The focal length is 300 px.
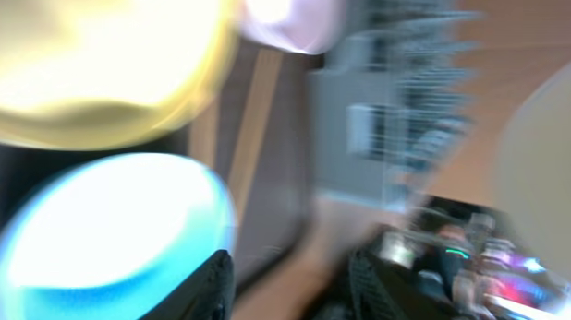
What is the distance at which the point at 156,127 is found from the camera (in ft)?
0.62

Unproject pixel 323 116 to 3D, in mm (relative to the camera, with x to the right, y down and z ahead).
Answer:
(45, -51, 351)

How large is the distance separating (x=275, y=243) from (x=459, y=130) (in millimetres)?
519

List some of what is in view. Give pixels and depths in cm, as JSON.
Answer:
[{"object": "light blue bowl", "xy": [103, 232], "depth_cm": 19.2}]

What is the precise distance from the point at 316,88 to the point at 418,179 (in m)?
0.22

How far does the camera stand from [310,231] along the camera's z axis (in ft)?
1.27

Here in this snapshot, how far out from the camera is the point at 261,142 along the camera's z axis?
0.951 feet

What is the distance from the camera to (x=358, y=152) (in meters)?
0.34

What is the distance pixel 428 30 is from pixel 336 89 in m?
0.35

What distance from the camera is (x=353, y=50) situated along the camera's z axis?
0.30 metres

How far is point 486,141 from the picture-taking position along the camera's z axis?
74.5cm

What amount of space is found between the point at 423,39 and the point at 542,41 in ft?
1.00

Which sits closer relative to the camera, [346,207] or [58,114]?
[58,114]

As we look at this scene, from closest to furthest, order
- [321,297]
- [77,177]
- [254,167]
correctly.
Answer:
[77,177] → [254,167] → [321,297]

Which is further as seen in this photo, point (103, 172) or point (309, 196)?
point (309, 196)

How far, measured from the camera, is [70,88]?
16.5 centimetres

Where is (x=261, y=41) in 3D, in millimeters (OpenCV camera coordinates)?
(-20, -100, 251)

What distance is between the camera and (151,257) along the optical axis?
0.22m
